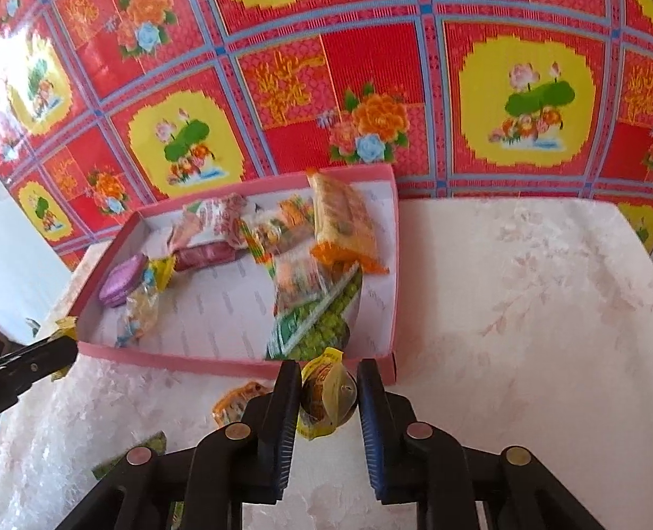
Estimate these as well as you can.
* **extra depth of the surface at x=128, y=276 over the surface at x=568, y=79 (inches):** 3.4
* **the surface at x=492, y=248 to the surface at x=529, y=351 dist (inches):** 3.2
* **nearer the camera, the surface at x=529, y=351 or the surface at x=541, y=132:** surface at x=529, y=351
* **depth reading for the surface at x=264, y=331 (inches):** 8.0
